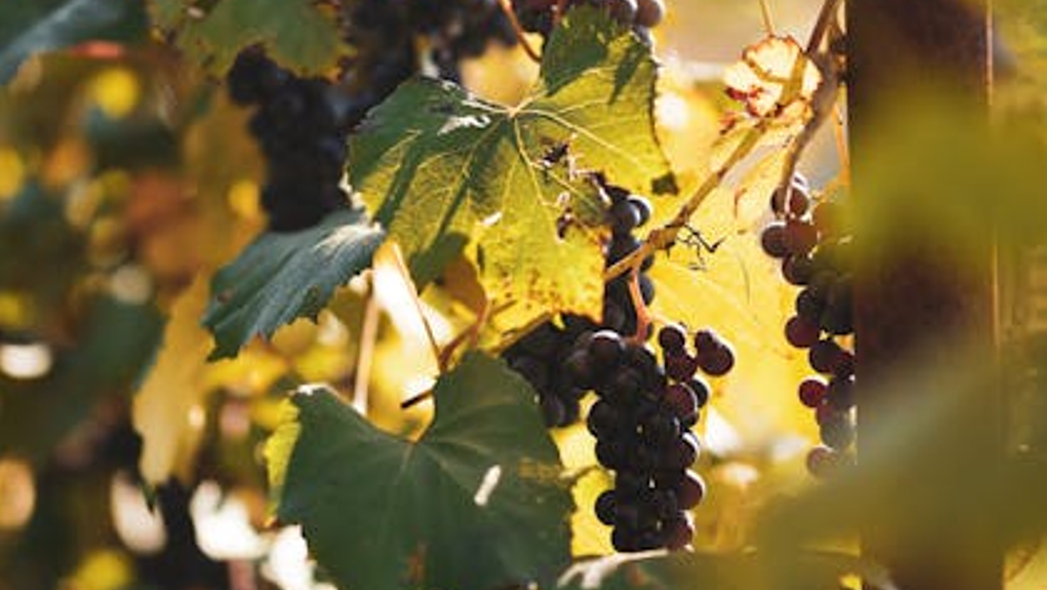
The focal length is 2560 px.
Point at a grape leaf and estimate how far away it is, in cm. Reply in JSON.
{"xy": [518, 168], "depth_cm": 112.3}
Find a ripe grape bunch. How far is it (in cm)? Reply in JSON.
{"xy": [820, 313], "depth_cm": 110.8}
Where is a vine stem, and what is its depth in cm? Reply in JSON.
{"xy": [823, 91], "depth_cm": 110.9}
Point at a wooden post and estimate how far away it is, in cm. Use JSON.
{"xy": [923, 303], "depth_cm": 100.7}
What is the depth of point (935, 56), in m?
1.016
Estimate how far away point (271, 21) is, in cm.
140.8
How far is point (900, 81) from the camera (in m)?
1.022
